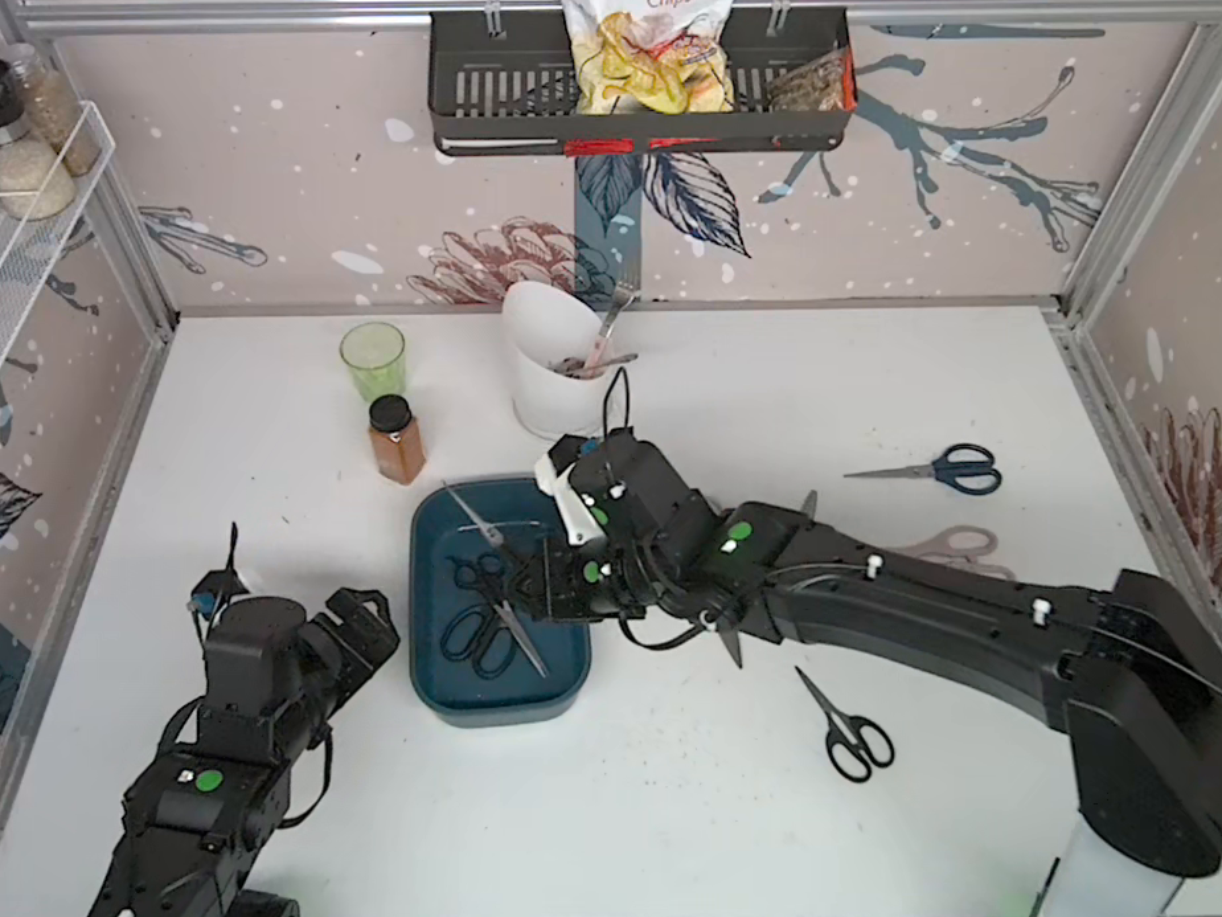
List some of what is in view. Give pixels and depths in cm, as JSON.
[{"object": "green glass cup", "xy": [377, 355], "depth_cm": 110.7}, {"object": "orange spice jar black lid", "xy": [400, 451], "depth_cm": 102.8}, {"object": "glass jar behind on shelf", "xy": [53, 106], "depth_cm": 86.2}, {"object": "blue handled scissors", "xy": [971, 467], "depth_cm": 107.0}, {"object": "fork in holder", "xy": [598, 363], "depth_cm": 105.6}, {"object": "black scissors", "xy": [856, 744], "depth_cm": 87.0}]
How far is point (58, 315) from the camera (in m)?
1.081
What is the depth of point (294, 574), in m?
1.010
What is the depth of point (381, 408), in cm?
100.2
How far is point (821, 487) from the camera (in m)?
1.056
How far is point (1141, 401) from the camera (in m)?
1.147
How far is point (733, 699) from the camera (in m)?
0.907
